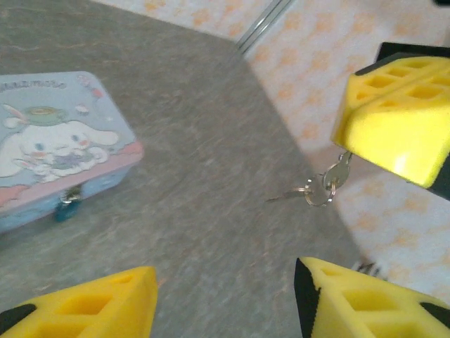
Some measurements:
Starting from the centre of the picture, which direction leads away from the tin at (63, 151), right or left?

Right.

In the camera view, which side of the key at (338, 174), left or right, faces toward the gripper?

Left.

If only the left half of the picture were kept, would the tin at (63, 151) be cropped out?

No.

